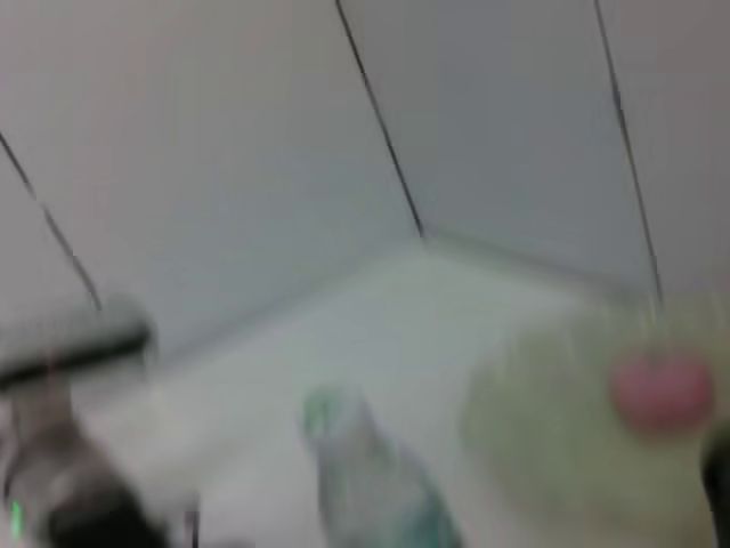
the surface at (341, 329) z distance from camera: 79.1 centimetres.
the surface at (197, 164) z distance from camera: 80.5 centimetres.
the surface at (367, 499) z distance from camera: 31.5 centimetres.
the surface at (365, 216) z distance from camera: 91.0 centimetres.
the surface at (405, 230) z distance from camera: 94.0 centimetres.
